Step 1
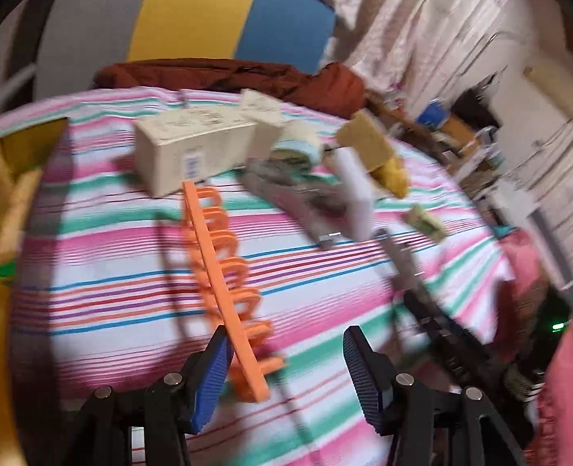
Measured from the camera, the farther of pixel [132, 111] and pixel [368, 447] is pixel [132, 111].
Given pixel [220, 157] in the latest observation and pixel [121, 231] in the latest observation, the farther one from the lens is pixel [220, 157] in the latest observation.
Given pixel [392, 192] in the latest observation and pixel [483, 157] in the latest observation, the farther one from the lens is pixel [483, 157] in the latest observation.
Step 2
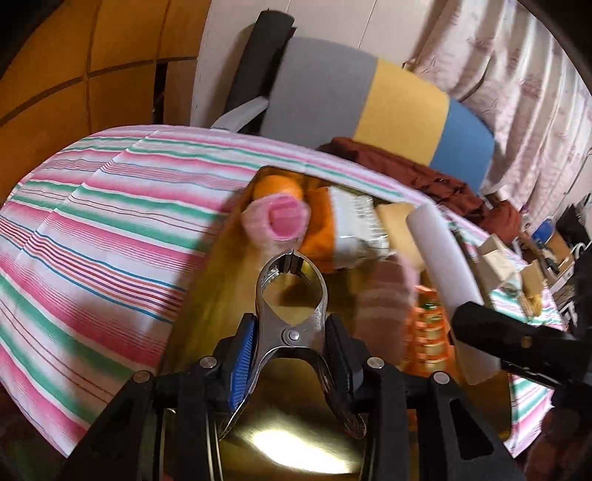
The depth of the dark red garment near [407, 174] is 31 inches.
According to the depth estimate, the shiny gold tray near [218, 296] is 6 inches from the camera.
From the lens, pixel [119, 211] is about 8 inches away.
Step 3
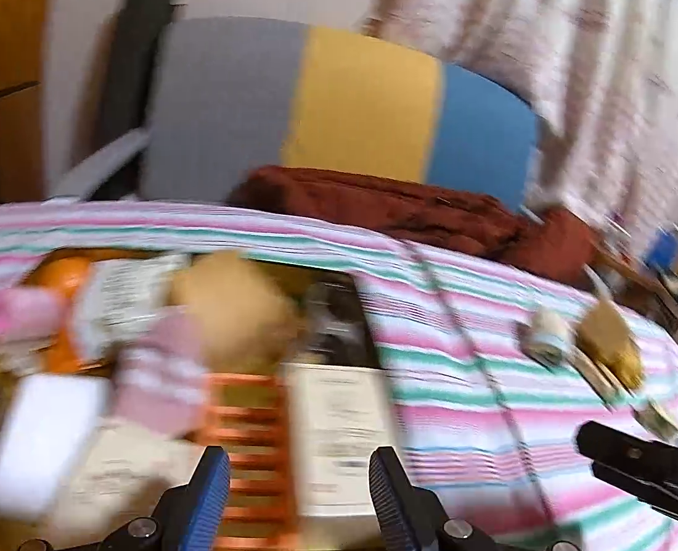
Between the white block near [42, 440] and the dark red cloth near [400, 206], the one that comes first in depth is the white block.
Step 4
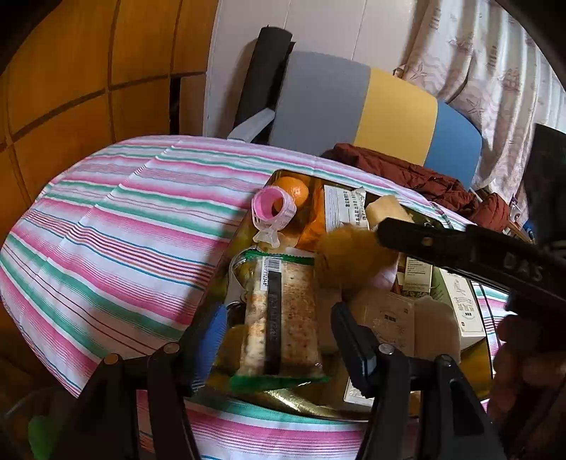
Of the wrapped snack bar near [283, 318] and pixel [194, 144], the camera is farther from pixel [194, 144].
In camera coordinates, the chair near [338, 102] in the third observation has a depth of 37 inches.
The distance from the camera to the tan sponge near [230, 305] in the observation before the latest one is 9 inches.
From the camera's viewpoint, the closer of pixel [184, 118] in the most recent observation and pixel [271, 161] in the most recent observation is pixel [271, 161] in the most recent observation.
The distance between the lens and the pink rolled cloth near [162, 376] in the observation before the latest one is 7 inches.
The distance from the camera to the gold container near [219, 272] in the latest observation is 6 inches.
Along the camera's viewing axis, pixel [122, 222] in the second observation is 8 inches out.
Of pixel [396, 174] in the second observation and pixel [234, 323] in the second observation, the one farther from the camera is pixel [396, 174] in the second observation.
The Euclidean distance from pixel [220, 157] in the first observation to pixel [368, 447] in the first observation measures 10 inches.
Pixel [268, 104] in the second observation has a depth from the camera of 30 inches.
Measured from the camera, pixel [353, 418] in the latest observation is 4 inches away.
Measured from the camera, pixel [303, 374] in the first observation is 5 inches away.
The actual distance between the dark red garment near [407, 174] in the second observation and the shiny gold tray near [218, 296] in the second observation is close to 35 inches.
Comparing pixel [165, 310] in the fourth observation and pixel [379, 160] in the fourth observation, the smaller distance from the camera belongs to pixel [165, 310] in the fourth observation.
